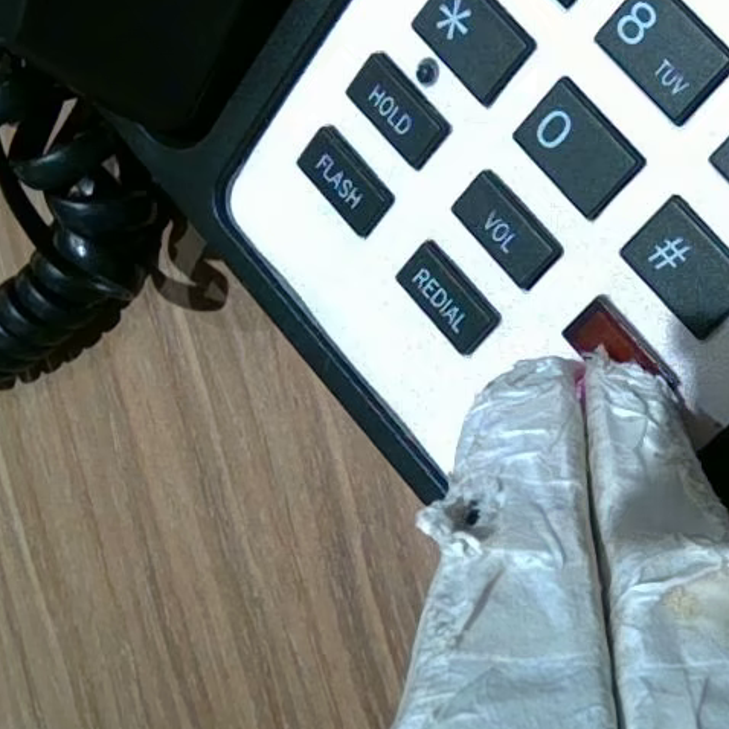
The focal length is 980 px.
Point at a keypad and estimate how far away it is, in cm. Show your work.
Position in the image: (653, 37)
Endpoints: (622, 5), (707, 94)
Size in the image = sqrt((707 - 622)**2 + (94 - 5)**2) = 123 px
True size ~ 1.5 cm
Distance = focal length * true size / size in the image = 980 * 1.5 / 123 = 12.0 cm
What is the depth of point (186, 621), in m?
0.202
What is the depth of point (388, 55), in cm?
13.5
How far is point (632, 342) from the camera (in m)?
0.127
